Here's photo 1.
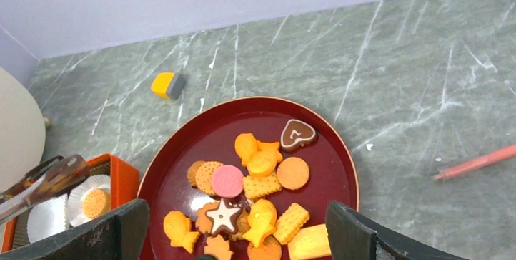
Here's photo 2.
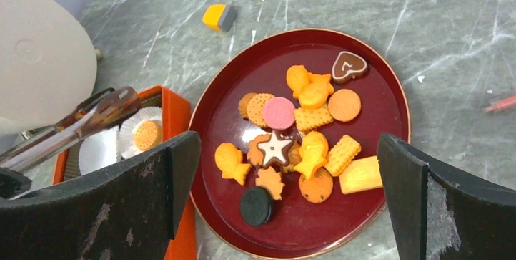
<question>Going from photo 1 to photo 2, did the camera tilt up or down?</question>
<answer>Down</answer>
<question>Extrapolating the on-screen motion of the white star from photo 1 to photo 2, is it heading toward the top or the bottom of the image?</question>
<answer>The top</answer>
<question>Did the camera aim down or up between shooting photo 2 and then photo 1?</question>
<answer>Up</answer>
